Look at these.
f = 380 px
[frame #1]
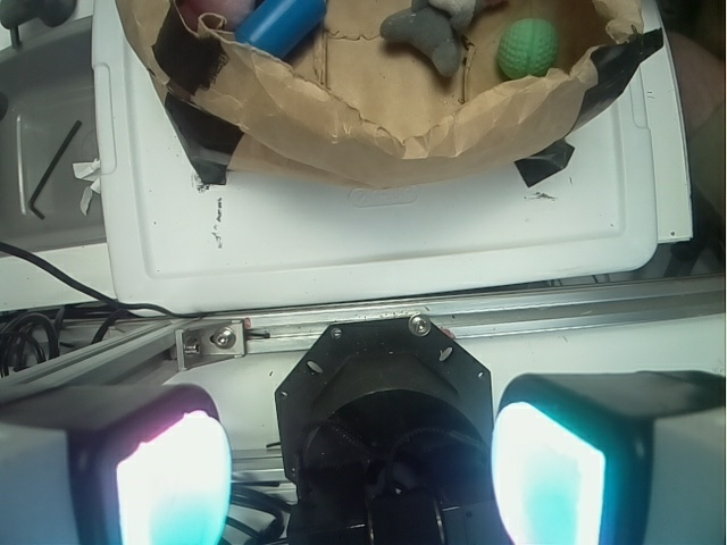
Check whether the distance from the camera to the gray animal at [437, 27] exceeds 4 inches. yes
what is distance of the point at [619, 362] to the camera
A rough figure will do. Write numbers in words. eleven inches
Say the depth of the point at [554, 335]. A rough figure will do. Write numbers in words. eleven inches
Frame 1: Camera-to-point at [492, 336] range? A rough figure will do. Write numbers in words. eleven inches
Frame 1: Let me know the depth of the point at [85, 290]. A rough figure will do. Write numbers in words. eleven inches
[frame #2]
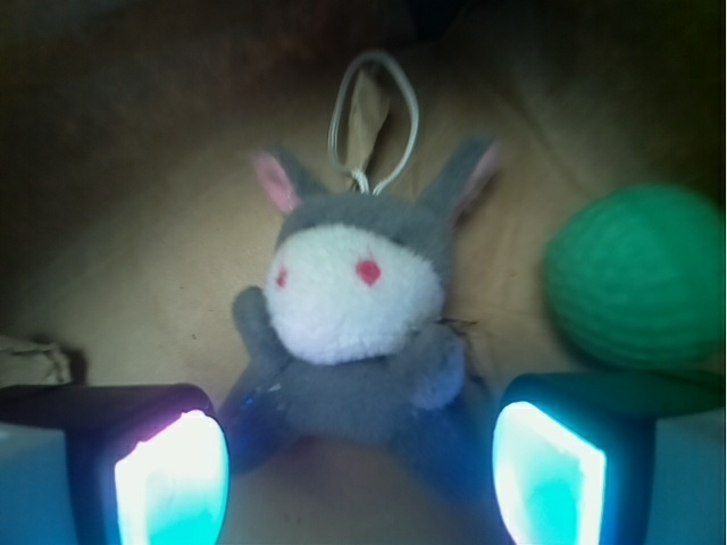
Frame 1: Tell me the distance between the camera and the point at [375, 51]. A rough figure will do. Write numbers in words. ten inches
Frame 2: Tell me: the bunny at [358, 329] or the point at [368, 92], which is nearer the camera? the bunny at [358, 329]
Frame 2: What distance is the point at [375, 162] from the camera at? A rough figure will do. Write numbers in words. four inches
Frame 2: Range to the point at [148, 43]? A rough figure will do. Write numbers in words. three inches
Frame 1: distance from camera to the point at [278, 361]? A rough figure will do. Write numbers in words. eleven inches
